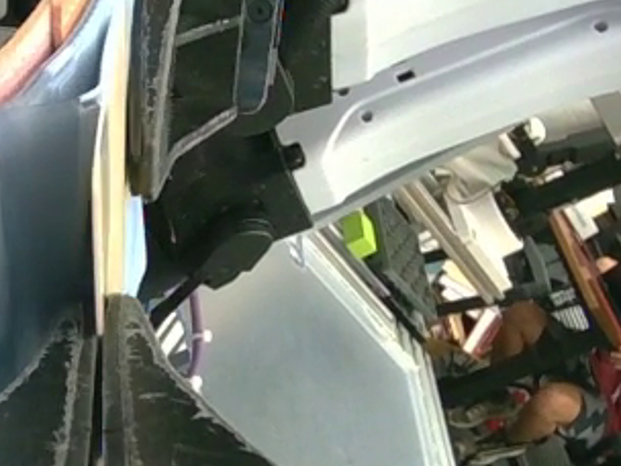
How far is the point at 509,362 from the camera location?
3.57 metres

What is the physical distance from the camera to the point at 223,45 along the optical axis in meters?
0.22

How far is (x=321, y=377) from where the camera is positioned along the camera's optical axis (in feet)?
2.51

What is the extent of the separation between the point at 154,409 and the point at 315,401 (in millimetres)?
648

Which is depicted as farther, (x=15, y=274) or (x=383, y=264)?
(x=383, y=264)

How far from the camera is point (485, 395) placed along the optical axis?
11.847 ft

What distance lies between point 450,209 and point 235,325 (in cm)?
88.7

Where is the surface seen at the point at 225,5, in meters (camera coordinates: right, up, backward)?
(-0.021, 0.056, -0.217)

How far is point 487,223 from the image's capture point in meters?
1.54

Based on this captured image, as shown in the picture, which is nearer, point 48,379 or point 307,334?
point 48,379

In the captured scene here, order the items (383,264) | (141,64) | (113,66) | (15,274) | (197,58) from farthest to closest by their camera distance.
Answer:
(383,264) → (197,58) → (141,64) → (113,66) → (15,274)

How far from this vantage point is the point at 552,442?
3.68m

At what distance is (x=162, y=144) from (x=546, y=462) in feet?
12.19

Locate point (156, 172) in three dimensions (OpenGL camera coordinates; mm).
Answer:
(-28, 11, -159)

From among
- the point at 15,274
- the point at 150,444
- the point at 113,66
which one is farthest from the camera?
the point at 113,66

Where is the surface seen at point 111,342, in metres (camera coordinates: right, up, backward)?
(-0.027, -0.015, -0.116)

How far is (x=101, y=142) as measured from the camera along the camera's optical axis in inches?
4.93

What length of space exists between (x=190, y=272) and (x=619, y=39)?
22.2 cm

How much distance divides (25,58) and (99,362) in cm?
4.1

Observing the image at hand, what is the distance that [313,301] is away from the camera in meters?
0.83

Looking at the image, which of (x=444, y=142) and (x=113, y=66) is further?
(x=444, y=142)

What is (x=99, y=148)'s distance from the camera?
0.404 ft
